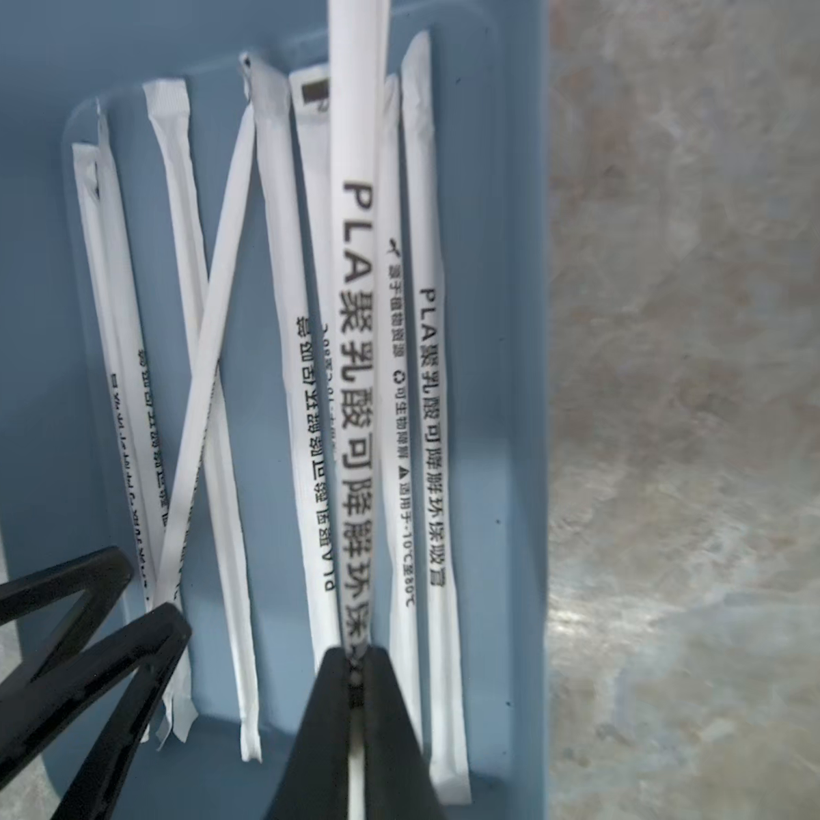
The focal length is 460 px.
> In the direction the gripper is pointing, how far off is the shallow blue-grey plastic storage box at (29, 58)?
12.0 cm.
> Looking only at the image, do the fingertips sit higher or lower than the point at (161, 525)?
Lower.
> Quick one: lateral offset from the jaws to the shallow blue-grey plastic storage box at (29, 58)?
11.6 cm to the left.
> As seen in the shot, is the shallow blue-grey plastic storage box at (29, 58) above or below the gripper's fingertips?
Above.
